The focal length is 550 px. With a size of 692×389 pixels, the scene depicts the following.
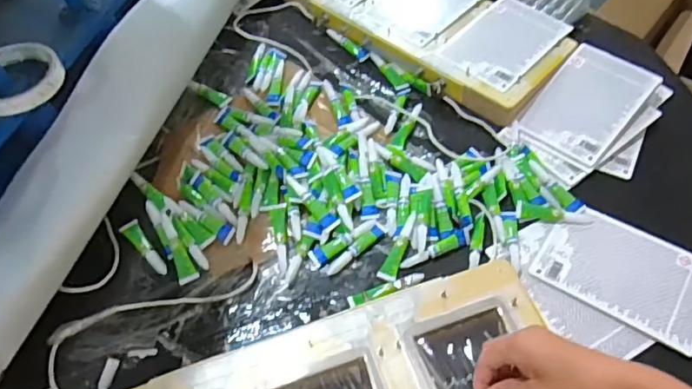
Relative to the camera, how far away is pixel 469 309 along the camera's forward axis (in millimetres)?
511

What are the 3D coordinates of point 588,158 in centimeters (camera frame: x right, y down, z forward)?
(29.1, -4.3, 63.7)

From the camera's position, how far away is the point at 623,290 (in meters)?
0.539

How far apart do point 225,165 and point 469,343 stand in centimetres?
34.9

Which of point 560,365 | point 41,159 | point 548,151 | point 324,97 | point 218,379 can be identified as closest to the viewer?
point 560,365

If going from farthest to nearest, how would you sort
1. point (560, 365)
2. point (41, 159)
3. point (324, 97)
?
point (324, 97) → point (41, 159) → point (560, 365)

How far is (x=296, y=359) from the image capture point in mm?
494

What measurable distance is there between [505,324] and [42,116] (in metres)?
0.514

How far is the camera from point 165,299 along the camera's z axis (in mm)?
584

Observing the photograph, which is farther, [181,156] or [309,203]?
[181,156]

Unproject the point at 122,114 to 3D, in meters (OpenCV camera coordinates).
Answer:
(-0.243, -0.088, 0.618)

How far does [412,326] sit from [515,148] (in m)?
0.273

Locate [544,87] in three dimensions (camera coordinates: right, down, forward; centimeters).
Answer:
(25.7, -13.8, 68.8)

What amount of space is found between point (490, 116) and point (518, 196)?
129mm

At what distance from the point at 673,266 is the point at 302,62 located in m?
0.530

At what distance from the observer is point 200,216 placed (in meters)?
0.625

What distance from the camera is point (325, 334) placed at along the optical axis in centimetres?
50.6

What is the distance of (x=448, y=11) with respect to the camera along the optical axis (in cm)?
76.2

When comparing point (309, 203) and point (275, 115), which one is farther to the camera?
point (275, 115)

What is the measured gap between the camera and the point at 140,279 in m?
0.598

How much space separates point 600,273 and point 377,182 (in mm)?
261

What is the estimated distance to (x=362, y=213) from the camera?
0.620 m
